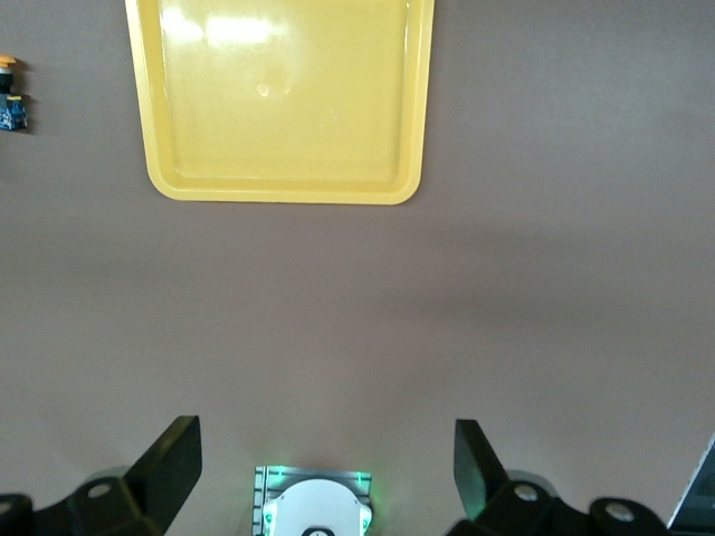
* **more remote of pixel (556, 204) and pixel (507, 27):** pixel (556, 204)
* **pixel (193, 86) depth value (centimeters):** 51
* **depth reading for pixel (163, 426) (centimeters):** 68
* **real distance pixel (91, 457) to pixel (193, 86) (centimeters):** 61
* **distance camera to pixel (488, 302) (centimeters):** 63
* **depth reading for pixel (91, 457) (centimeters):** 70
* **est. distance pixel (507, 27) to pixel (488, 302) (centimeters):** 36
